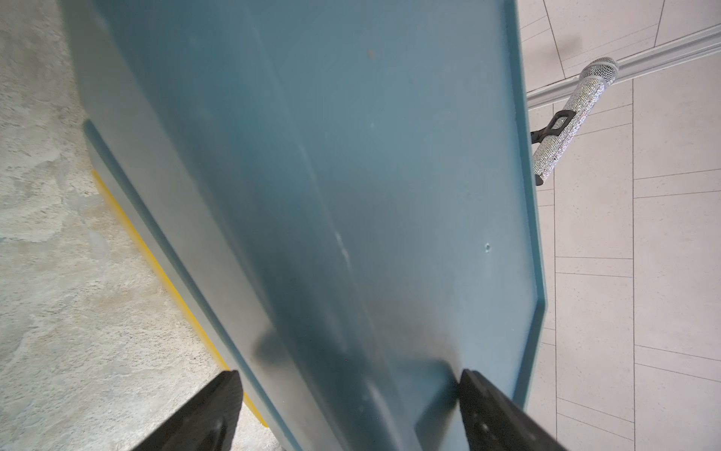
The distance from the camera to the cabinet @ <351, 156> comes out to 0.06 meters.
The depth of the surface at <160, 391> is 0.20 meters.
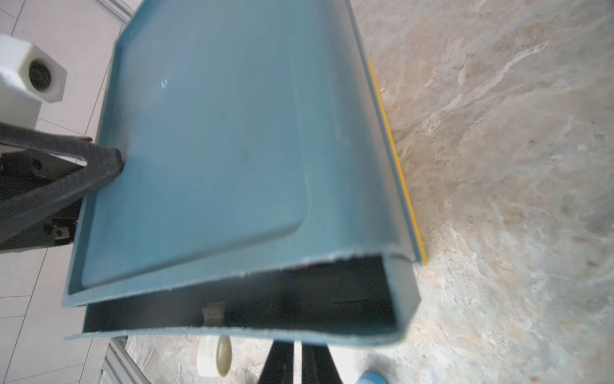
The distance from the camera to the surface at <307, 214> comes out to 0.05 meters.
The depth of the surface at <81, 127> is 0.49 meters.
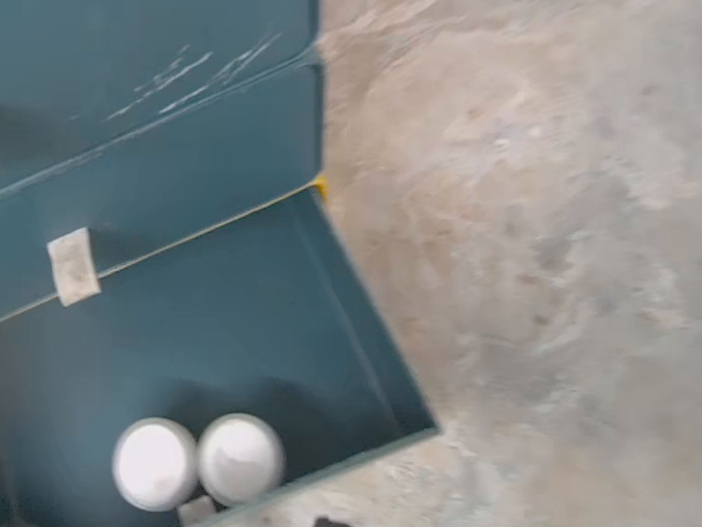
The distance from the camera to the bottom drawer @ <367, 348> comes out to 0.30 meters.
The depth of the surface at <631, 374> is 0.31 meters.
